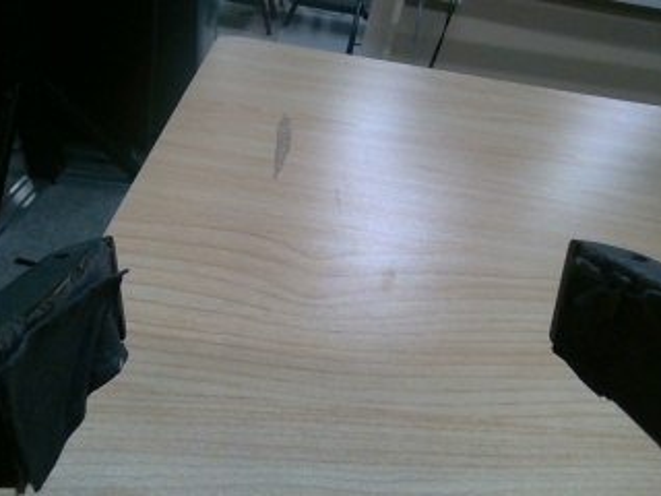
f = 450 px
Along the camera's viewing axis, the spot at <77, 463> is 11 centimeters out.
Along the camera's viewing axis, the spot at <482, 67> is 153 centimeters out.
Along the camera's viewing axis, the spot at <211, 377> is 14 centimeters out.
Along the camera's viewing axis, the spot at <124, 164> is 124 centimeters out.
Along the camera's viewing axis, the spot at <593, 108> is 49 centimeters out.
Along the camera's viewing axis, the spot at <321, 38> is 302 centimeters out.
